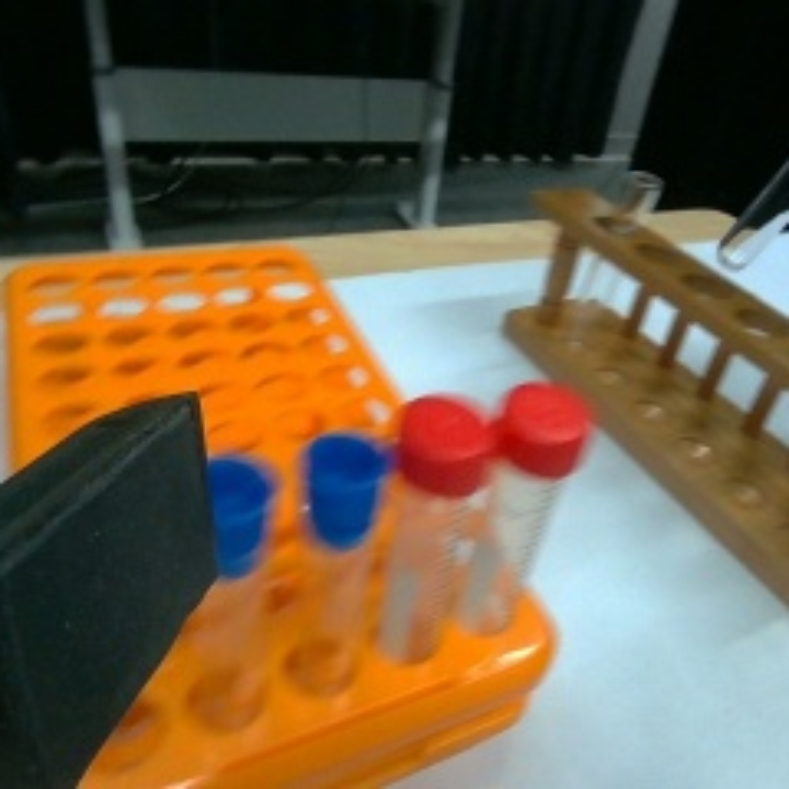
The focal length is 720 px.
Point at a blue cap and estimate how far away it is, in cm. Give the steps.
Position in the image: (346, 461)
Endpoints: (348, 435), (348, 547)
Apparent size = 547 - 435 = 112 px
Actual size ≈ 2.1 cm
Distance from the camera = focal length * actual size / apparent size = 720 * 2.1 / 112 = 13.5 cm
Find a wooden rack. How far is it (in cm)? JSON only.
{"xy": [784, 452], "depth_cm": 34.0}
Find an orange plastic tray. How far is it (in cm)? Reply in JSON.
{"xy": [221, 323], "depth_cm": 28.4}
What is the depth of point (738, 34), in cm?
129.3
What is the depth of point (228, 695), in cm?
15.6
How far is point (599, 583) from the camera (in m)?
0.274
